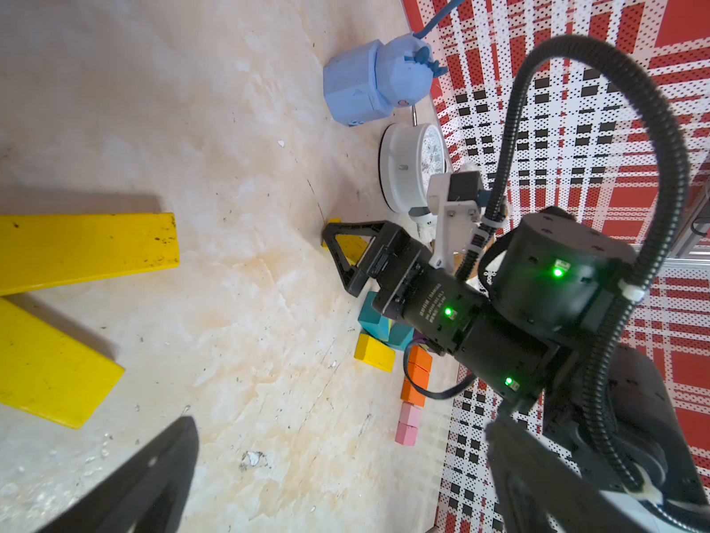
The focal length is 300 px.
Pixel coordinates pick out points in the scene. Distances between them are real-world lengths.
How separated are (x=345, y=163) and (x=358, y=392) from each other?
26.4cm

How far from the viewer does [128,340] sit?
0.538ft

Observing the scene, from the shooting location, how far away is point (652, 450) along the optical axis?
169 millimetres

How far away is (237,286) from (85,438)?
0.371 feet

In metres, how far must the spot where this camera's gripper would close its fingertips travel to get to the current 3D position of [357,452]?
0.348

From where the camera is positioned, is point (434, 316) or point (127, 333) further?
point (434, 316)

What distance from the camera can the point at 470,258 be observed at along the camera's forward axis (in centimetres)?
27.6

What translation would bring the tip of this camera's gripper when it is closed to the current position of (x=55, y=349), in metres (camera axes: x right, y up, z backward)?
(-0.129, 0.015, -0.032)

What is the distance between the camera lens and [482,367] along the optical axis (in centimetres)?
22.1

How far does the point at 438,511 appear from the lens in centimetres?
77.8

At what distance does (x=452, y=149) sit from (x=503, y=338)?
23.32 inches

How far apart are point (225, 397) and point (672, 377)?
93.6 cm

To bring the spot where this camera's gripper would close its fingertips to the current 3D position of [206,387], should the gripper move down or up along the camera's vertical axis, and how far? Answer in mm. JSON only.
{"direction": "down", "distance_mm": 30}

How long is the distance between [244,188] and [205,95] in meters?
0.061

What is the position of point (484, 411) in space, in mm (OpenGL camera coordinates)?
(344, -363, -824)

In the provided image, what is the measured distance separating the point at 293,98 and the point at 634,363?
32.2 centimetres

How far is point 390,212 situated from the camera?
43.2cm

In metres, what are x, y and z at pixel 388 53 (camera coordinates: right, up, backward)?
(0.028, 0.170, -0.256)

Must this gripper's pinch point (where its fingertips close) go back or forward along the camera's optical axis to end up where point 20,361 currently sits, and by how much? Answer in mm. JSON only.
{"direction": "forward", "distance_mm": 23}

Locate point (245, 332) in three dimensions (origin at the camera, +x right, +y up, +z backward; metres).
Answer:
(-0.086, -0.048, -0.231)

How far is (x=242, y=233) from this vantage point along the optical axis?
8.84 inches

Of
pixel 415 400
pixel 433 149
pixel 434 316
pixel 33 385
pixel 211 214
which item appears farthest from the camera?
pixel 415 400

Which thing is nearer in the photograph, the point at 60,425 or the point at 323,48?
the point at 60,425

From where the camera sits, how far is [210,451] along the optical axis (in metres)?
0.213

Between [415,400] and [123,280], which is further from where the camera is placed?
[415,400]

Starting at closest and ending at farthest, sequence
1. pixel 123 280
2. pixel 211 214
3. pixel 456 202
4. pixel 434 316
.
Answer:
1. pixel 123 280
2. pixel 211 214
3. pixel 434 316
4. pixel 456 202

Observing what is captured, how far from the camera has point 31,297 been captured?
5.13 inches
